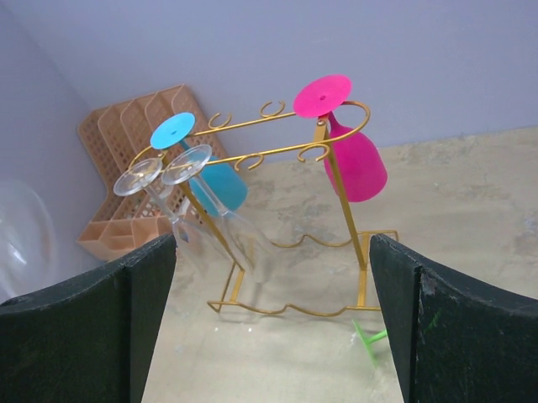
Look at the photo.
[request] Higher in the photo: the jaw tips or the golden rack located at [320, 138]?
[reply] the golden rack located at [320, 138]
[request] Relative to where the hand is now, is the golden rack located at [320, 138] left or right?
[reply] right
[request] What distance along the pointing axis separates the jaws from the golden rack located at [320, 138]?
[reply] approx. 19.1 cm
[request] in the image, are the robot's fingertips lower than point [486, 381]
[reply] no
